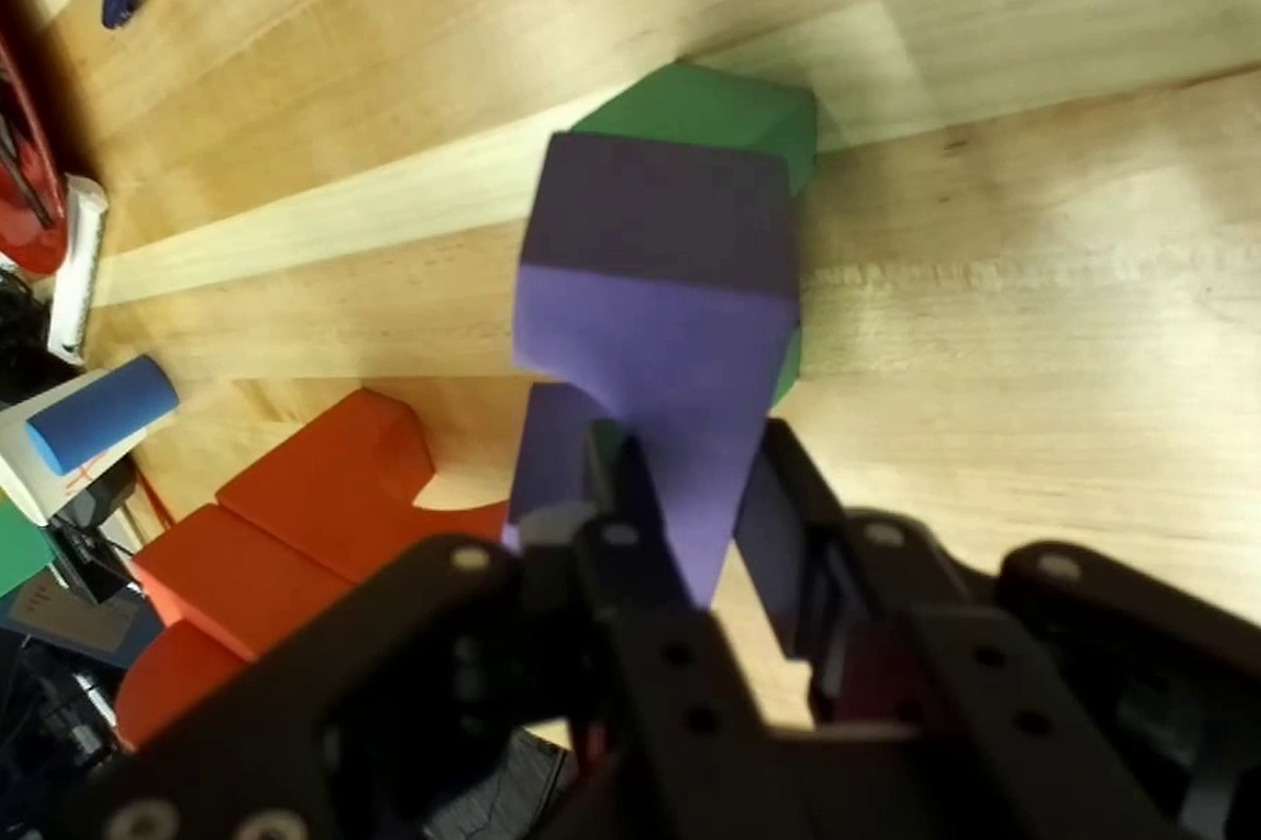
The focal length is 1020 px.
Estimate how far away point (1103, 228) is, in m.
0.177
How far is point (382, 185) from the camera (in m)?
0.322
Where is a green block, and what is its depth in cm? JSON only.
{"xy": [733, 113], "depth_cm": 19.7}
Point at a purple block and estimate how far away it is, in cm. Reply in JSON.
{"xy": [657, 321], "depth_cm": 14.8}
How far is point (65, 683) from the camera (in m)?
3.724
